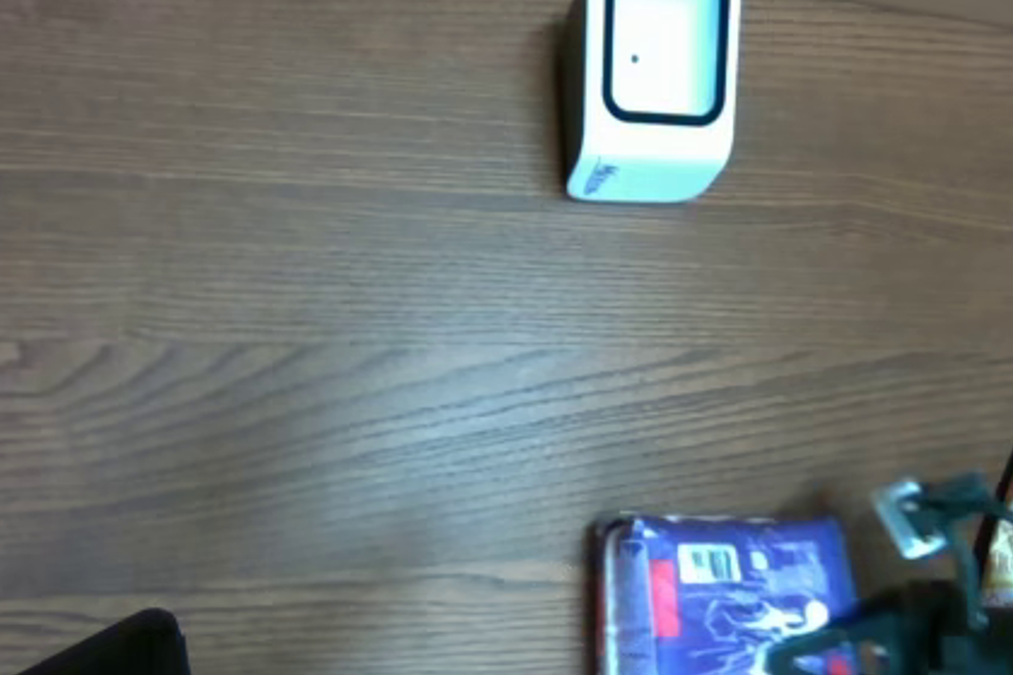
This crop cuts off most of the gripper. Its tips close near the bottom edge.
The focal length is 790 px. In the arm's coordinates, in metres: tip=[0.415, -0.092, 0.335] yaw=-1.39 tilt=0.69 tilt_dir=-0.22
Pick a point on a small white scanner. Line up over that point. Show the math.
Small white scanner: at (647, 66)
Where the gripper would land: (383, 540)
Offset right in the picture ~ 0.120 m
Offset up in the picture ~ 0.254 m
Picture right, in the arm's axes = (cos(yaw), sin(yaw)) = (cos(-1.39), sin(-1.39)) = (0.180, -0.984)
Picture up, in the arm's axes = (-sin(yaw), cos(yaw)) = (0.984, 0.180)
Move = offset right * picture right + offset up * picture up = 0.120 * (0.180, -0.984) + 0.254 * (0.984, 0.180) = (0.272, -0.072) m
Target = tip + move = (0.415, -0.092) + (0.272, -0.072) = (0.687, -0.164) m
Distance to move = sqrt(0.272**2 + (-0.072)**2) = 0.281 m
Lined up to begin with (within 0.02 m)? 0.281 >= 0.02, so no
